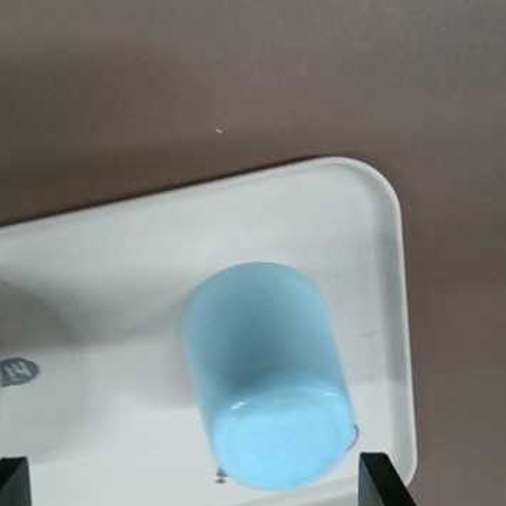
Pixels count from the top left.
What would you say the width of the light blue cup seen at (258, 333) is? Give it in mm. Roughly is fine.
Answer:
58 millimetres
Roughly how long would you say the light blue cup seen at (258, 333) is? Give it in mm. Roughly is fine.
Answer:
101 millimetres
